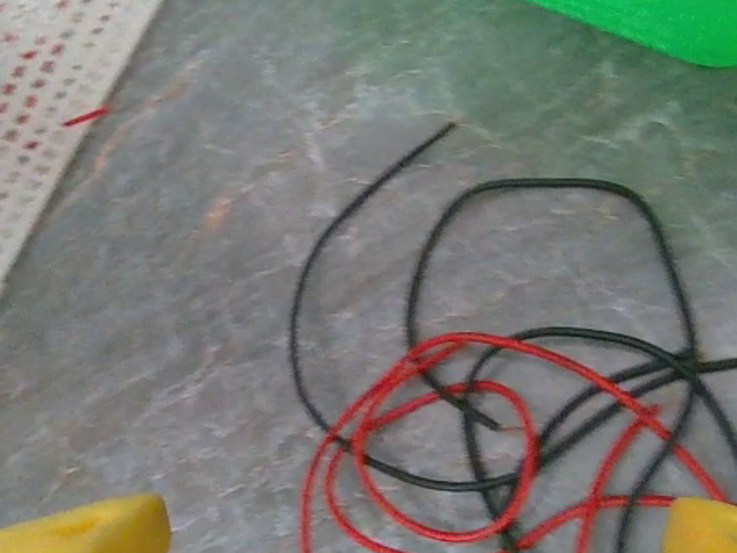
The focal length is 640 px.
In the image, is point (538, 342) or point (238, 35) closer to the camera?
point (538, 342)

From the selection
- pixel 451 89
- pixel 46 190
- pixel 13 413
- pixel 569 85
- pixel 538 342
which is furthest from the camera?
pixel 46 190

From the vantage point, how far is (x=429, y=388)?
24.2 cm

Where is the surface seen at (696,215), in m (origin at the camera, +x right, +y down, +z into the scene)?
(0.112, -0.021, 0.210)

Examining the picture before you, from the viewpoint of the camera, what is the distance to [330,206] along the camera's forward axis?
294mm

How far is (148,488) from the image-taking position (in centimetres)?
29.9

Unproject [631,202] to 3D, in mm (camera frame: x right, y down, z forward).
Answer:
(94, -27, 223)

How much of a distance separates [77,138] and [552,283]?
305 millimetres

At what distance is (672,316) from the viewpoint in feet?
0.671

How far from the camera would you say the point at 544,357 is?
214 mm

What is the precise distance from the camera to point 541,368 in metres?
0.222

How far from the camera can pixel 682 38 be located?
201 mm

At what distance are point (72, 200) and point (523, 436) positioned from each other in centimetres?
31.0

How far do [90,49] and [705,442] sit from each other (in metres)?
0.368

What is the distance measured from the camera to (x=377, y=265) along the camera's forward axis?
10.67 inches

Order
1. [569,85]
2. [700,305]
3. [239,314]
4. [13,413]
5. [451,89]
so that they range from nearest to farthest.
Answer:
[700,305] < [569,85] < [451,89] < [239,314] < [13,413]

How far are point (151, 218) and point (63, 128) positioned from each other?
0.085 metres

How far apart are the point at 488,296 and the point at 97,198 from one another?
0.838 ft

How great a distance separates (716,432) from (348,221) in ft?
0.551

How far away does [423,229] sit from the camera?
0.265 meters

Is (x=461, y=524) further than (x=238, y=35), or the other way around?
(x=238, y=35)

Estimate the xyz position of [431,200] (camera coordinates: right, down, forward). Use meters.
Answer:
(0.027, -0.032, 0.267)

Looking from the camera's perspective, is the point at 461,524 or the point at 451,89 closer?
the point at 461,524
